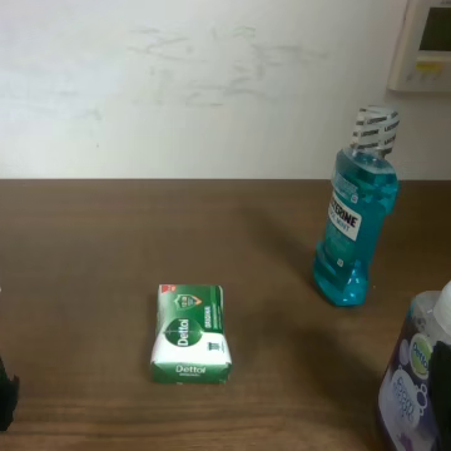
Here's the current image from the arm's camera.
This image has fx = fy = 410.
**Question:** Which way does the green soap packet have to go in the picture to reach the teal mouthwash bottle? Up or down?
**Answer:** Up

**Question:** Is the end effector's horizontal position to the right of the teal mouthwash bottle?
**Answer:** No

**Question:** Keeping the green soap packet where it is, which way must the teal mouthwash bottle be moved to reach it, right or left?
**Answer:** Left

